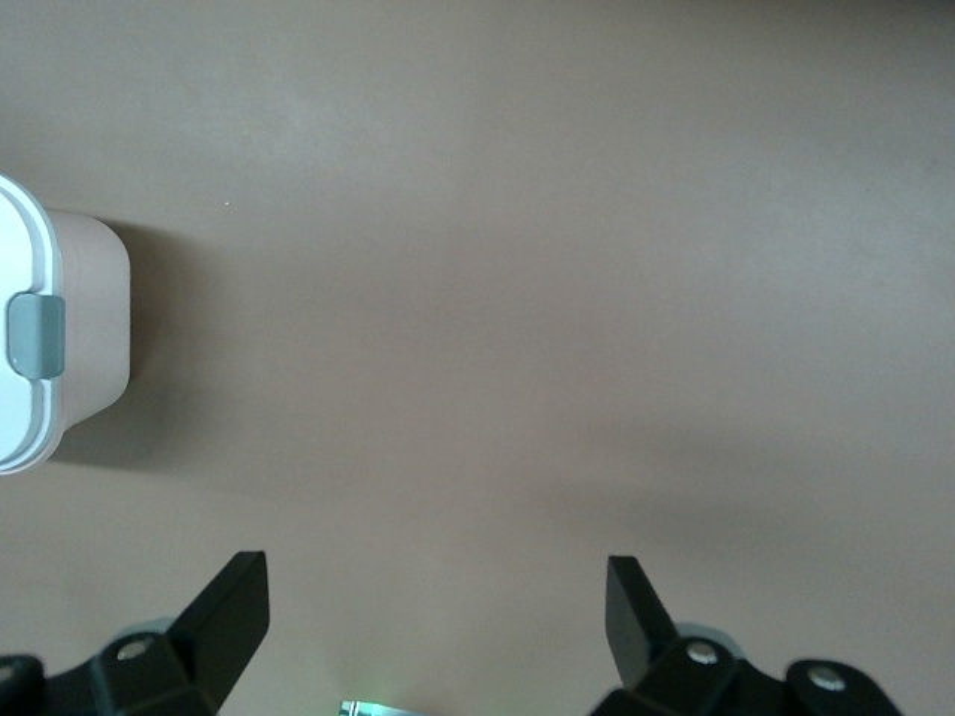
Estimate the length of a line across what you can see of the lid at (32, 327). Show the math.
Physical size ≈ 21.1 cm
Opposite edges: (32, 199), (32, 464)
Apparent size = 464 − 199 = 265 px
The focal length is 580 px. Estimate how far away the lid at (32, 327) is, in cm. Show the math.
Distance = focal length × physical size ÷ apparent size = 580 × 21.1 ÷ 265 = 46.2 cm
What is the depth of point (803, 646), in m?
0.638
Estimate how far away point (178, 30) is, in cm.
54.0
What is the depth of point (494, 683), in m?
0.657
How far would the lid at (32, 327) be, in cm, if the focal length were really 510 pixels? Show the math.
Distance = focal length × physical size ÷ apparent size = 510 × 21.1 ÷ 265 = 40.6 cm
